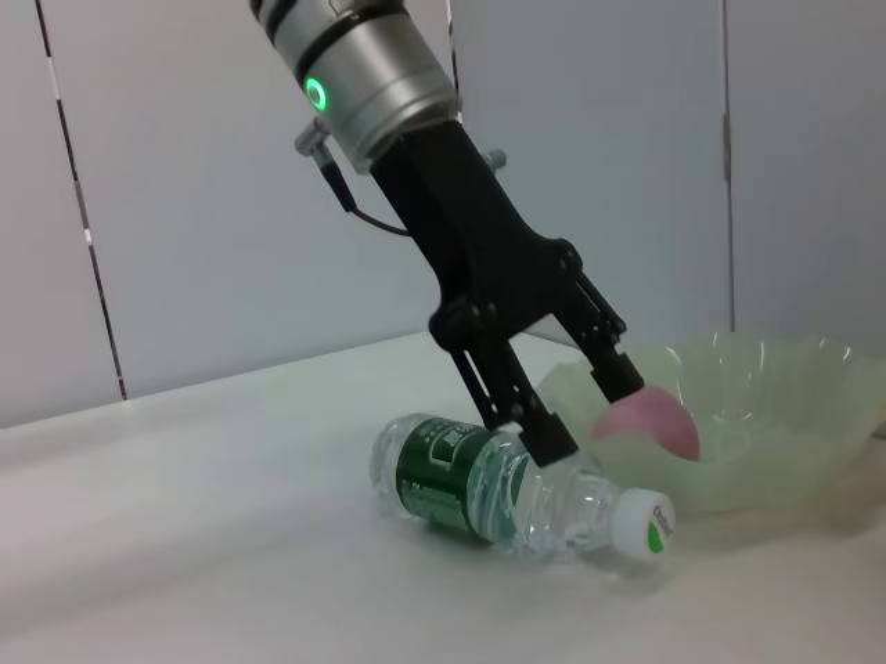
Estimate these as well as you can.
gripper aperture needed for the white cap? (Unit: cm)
3.1 cm
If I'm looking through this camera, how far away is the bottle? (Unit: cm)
43.9 cm
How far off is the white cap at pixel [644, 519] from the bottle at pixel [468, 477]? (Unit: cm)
9.4 cm
